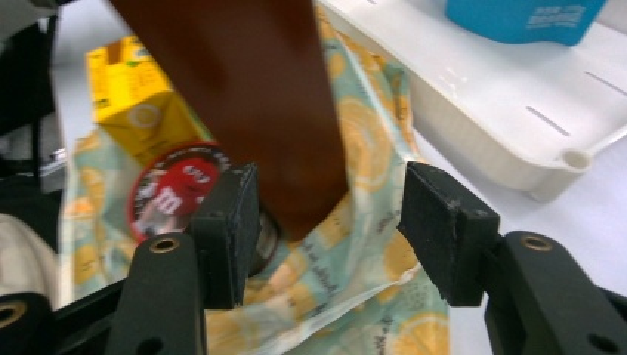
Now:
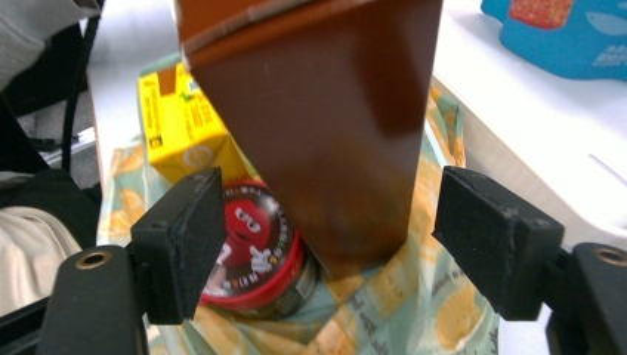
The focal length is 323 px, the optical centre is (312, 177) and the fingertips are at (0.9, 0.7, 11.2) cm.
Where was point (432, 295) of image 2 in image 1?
[377, 232]
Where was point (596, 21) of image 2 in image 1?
out of view
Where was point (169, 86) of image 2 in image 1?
[115, 56]
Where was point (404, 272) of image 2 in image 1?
[349, 214]
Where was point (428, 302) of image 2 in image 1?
[373, 238]
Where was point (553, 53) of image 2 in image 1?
[492, 22]
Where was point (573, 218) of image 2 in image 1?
[509, 158]
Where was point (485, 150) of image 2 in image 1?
[431, 108]
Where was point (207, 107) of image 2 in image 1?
[152, 70]
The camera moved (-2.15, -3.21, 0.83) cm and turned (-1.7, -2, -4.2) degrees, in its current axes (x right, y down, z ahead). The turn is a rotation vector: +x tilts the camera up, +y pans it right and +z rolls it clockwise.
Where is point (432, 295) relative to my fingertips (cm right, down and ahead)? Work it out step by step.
In image 1: (377, 232)
Lens distortion: small
Corrected for the turn = (377, 232) rotated by (1.7, 2, 4.2) degrees = (385, 228)
Disparity in y = 228 - 295 = -67 px
Pixels from centre = 228 - 177 = 51 px
Depth = (focal length * move down - pixels from centre * move ahead) / disparity = (323 * (-3.21) - 51 * 0.83) / (-67) = (-1036.83 - 42.33) / (-67) = -1079.16 / (-67) = 16.1 cm
Right of the camera = (x - centre x) * depth / focal length = (432 - 312) * 16.1 / 323 = 6.0 cm
Down from the camera = (y - centre y) * depth / focal length = (295 - 177) * 16.1 / 323 = 5.9 cm
From the fingertips = (right, down, depth) - fingertips = (6.0, 5.9, 16.1) - (0.9, 0.7, 11.2) = (5.1, 5.2, 4.9) cm
Would the fingertips close on that exact spot? no
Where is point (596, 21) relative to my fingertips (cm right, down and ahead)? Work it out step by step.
In image 1: out of view, so can't triangulate
Depth by eye ≈ 23.4 cm
Right of the camera ≈ 20.8 cm
Down from the camera ≈ -11.4 cm
From the fingertips = (right, down, depth) - fingertips = (20.8, -11.4, 23.4) - (0.9, 0.7, 11.2) = (19.9, -12.1, 12.2) cm
Would the fingertips close on that exact spot? no
